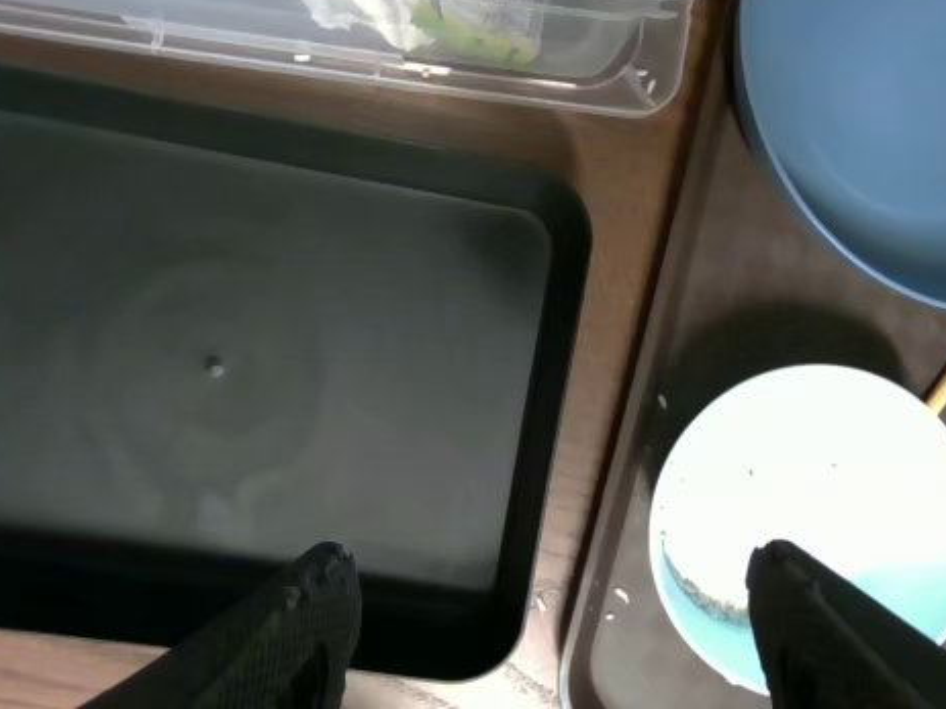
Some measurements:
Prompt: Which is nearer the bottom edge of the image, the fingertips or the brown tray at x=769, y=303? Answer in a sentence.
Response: The fingertips are nearer the bottom of the image than the brown tray at x=769, y=303.

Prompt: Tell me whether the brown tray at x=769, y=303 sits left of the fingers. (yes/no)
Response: No.

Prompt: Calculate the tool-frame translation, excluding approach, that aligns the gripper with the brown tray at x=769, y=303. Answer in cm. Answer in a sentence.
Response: In the gripper's frame, pointing the fingers straight at the brown tray at x=769, y=303 calls for a shift of 9.5 centimetres to the right and 3.8 centimetres down.

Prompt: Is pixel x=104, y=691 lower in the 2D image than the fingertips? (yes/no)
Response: Yes.

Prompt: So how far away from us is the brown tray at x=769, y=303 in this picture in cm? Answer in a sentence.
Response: The distance between the lens and the brown tray at x=769, y=303 is 28.6 centimetres.

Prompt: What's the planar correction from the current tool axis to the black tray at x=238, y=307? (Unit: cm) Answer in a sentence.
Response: To line the gripper up with the black tray at x=238, y=307 in its own frame, it should move 12.5 centimetres to the left and 3.2 centimetres down.

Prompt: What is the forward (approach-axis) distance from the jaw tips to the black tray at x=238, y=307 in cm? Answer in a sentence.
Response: The along-axis distance from the fingertips to the black tray at x=238, y=307 works out to 17.5 centimetres.

